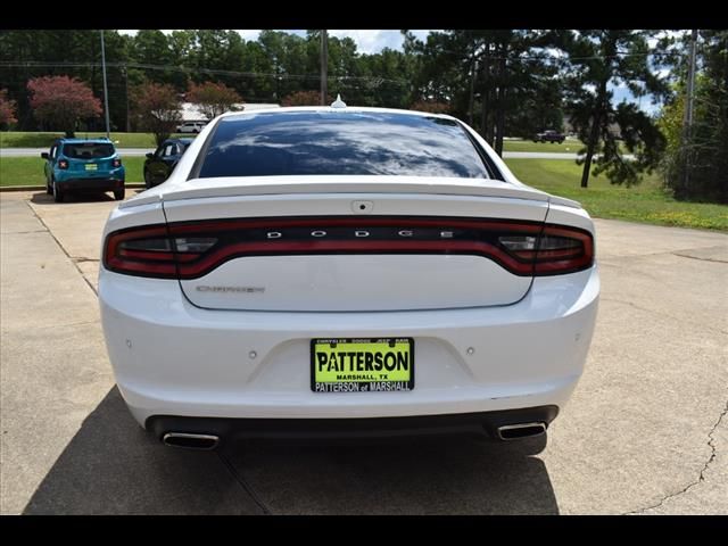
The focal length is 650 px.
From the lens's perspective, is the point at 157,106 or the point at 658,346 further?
the point at 157,106

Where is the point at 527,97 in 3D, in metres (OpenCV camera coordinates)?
(10.17, -10.95, 40.50)

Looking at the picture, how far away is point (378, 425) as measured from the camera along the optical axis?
2.40m

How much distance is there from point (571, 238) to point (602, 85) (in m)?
40.4

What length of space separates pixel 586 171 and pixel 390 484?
133 ft

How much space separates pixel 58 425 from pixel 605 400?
309 centimetres

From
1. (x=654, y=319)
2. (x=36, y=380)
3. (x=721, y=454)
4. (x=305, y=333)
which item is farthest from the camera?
(x=654, y=319)

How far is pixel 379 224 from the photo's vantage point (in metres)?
2.37

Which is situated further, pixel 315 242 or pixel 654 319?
pixel 654 319

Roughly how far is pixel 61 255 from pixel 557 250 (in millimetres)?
7912

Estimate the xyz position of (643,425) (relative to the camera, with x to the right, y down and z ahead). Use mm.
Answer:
(1497, 820, 3484)

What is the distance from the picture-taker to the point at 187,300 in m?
2.38

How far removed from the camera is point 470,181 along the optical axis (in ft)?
8.84

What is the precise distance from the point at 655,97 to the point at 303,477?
41.1m

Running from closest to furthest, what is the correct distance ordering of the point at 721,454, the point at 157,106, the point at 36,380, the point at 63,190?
the point at 721,454 → the point at 36,380 → the point at 63,190 → the point at 157,106

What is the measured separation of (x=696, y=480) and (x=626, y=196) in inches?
1015

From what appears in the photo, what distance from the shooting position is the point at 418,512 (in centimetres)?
267

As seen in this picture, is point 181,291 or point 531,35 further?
point 531,35

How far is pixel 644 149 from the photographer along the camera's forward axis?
132 ft

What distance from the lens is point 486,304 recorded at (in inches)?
95.9

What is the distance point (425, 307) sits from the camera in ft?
7.86

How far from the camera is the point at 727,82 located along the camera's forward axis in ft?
92.9

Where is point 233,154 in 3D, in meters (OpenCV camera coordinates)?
(-0.64, -0.58, 3.20)
